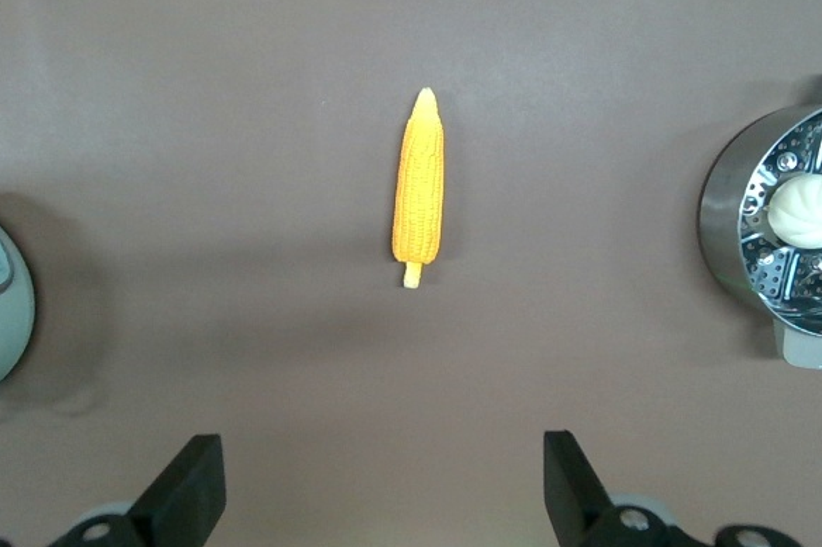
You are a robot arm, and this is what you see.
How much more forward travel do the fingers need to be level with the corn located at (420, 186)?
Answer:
approx. 39.8 centimeters
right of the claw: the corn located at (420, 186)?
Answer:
yes
